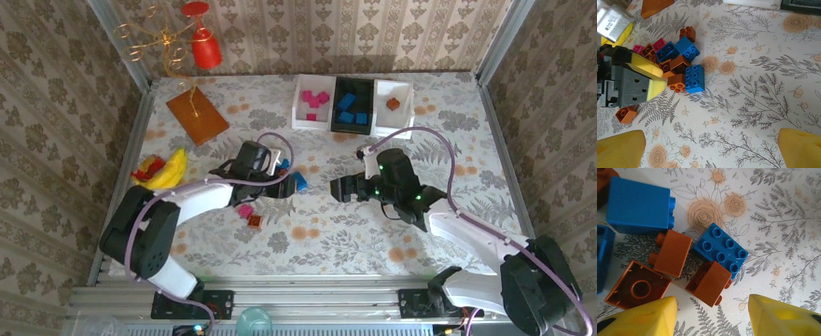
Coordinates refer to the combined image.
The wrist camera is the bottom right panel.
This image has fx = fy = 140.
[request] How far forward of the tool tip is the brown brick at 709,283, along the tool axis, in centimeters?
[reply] Roughly 1.5 cm ahead of the tips.
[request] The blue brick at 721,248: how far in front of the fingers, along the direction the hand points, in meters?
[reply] 0.045 m.
